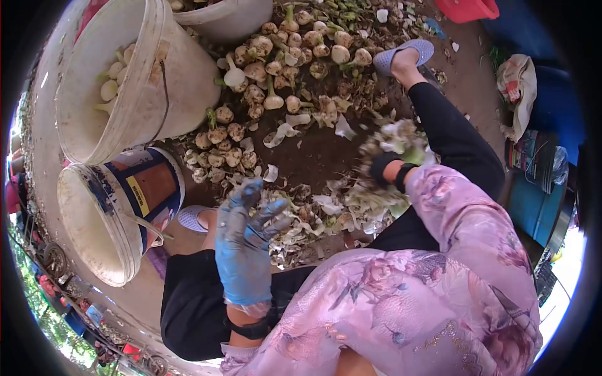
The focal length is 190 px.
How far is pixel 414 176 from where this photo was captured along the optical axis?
0.302m

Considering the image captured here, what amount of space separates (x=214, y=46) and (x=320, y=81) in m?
0.332

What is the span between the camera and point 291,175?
573 millimetres

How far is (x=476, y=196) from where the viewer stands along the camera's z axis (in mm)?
175

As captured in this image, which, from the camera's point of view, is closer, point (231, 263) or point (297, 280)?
point (231, 263)

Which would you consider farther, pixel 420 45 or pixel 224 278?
pixel 420 45

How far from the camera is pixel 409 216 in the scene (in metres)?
0.396

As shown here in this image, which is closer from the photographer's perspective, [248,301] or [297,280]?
[248,301]

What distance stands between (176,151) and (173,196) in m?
0.150

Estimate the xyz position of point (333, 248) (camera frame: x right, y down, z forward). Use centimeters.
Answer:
(12.4, 21.4, 66.3)

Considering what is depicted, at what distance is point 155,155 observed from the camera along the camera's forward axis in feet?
1.430

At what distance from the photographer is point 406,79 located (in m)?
0.382

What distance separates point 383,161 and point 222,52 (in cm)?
53.7

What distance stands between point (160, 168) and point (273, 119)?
34.1 centimetres

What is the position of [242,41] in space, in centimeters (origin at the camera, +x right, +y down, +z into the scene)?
(-15.3, -39.8, 39.0)

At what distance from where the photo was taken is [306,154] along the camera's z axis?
550 millimetres

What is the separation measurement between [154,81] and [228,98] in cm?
32.7

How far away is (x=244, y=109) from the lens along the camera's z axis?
0.481 meters

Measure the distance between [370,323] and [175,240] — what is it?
0.739 meters

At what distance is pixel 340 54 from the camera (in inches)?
15.84

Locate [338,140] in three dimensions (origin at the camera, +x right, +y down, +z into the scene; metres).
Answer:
(0.115, -0.141, 0.541)
